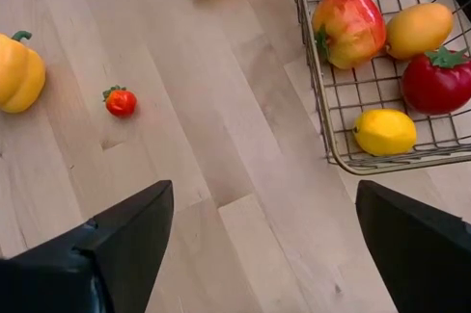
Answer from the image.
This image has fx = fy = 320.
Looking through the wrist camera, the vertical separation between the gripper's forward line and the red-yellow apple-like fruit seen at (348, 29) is 5.3 centimeters up.
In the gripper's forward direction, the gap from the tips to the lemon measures 21.0 centimeters.
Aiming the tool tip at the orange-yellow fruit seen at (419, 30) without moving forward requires 18.5 centimeters right and 5.2 centimeters up.
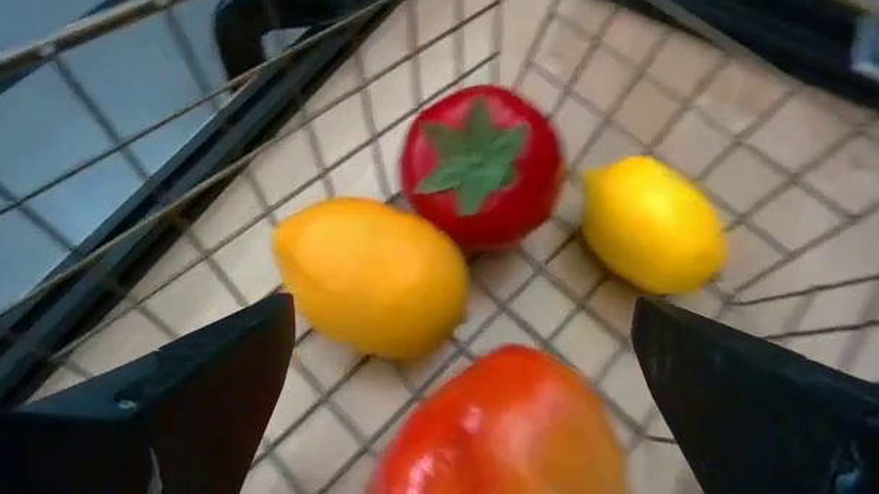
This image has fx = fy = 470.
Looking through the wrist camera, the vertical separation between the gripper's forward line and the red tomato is 1.8 centimeters up.
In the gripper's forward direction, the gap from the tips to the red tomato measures 8.5 centimeters.
